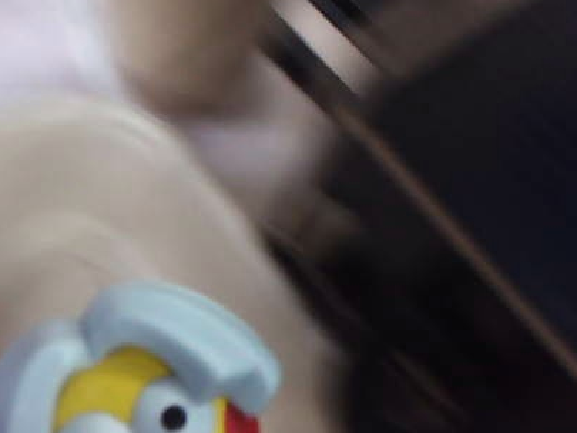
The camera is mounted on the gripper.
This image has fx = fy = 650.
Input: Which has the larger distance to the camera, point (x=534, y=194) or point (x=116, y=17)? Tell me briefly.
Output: Between point (x=534, y=194) and point (x=116, y=17), the more distant from the lens is point (x=116, y=17).
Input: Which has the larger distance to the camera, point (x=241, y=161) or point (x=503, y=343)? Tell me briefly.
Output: Between point (x=241, y=161) and point (x=503, y=343), the more distant from the lens is point (x=241, y=161).
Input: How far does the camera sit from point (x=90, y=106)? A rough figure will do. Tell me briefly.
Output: Point (x=90, y=106) is at a depth of 229 mm.
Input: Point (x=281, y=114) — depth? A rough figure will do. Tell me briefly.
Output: Looking through the camera, point (x=281, y=114) is about 242 mm away.
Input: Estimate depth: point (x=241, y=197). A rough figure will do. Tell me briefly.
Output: Along the camera's viewing axis, point (x=241, y=197) is 226 mm out.
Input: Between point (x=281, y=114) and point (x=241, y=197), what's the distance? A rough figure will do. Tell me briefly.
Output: Between point (x=281, y=114) and point (x=241, y=197), the distance is 38 mm.
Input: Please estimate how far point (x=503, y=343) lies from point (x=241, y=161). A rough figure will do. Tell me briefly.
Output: The actual distance between point (x=503, y=343) and point (x=241, y=161) is close to 131 mm.
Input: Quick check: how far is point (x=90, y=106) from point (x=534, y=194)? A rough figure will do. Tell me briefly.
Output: The actual distance between point (x=90, y=106) and point (x=534, y=194) is close to 166 mm.
